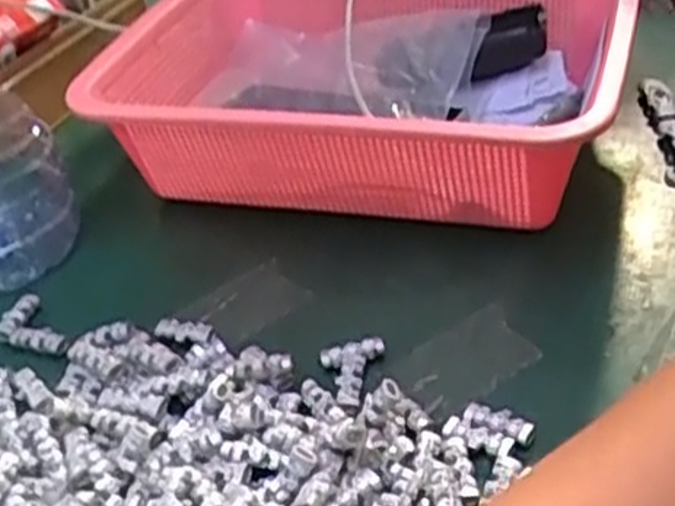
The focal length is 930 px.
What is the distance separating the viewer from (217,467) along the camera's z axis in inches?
14.88

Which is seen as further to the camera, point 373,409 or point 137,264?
point 137,264

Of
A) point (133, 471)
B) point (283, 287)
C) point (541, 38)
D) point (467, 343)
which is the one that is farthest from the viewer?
point (541, 38)

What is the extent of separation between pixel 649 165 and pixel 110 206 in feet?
1.03

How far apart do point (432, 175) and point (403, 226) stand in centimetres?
5.2

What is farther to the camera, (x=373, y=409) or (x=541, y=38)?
(x=541, y=38)

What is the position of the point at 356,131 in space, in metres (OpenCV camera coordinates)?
(0.009, -0.059, 0.453)

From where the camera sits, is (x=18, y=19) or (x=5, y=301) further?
(x=18, y=19)

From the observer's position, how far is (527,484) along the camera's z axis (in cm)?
27.7

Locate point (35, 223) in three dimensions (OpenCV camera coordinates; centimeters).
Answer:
(-17.4, -1.7, 54.8)

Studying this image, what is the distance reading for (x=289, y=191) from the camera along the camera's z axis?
0.52 meters

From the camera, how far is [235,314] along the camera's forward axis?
1.548ft

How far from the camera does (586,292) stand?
450 mm

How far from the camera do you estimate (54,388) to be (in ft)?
1.46

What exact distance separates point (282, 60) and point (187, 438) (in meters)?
0.29

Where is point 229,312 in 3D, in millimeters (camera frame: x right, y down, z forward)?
(-54, 30, 474)

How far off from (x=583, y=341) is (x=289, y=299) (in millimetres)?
147

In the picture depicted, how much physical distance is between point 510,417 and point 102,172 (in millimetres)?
308

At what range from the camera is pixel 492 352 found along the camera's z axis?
430 mm

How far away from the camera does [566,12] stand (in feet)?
1.78

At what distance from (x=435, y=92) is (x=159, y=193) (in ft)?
0.56

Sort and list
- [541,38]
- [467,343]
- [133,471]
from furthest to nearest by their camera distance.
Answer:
[541,38] → [467,343] → [133,471]

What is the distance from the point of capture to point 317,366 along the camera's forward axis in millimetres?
432
